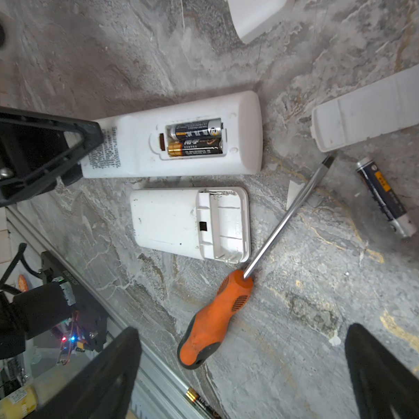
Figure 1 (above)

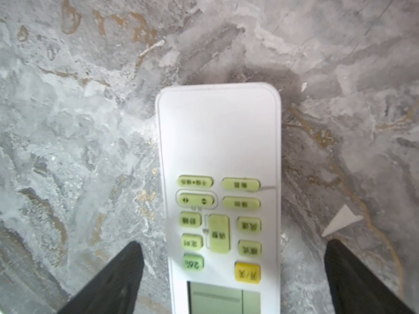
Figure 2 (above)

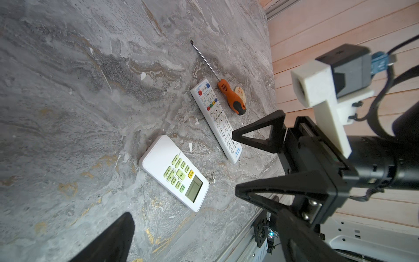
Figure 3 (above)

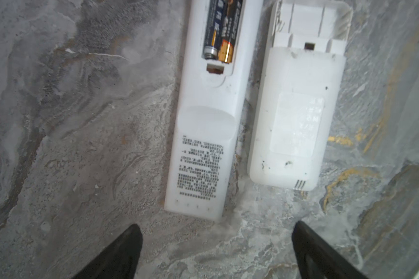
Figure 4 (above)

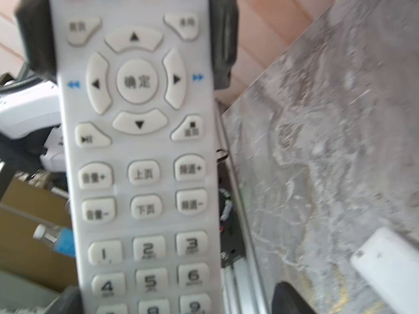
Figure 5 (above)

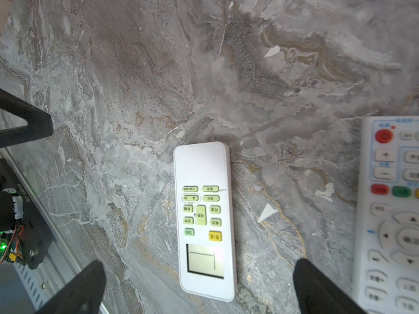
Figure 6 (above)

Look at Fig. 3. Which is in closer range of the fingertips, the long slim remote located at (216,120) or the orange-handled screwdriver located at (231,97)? long slim remote
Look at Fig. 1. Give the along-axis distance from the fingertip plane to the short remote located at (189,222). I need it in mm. 98
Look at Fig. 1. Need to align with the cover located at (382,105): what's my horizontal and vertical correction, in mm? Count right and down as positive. +73, -77
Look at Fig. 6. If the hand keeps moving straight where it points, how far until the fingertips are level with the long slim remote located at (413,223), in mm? 28
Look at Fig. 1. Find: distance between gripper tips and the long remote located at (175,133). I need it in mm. 130
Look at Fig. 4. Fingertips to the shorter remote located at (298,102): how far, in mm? 97
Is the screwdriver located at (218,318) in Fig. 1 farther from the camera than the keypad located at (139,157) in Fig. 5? Yes.
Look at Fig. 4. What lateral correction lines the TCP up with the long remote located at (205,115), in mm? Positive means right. -7
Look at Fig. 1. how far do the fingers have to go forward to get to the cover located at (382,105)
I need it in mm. 64
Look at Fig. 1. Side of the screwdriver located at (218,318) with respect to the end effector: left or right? left
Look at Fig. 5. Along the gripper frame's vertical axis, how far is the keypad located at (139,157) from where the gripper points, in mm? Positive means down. -48
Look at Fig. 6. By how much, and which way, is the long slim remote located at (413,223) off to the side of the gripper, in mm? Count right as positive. +130
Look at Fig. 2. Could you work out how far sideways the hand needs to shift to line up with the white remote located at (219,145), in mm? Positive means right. -5
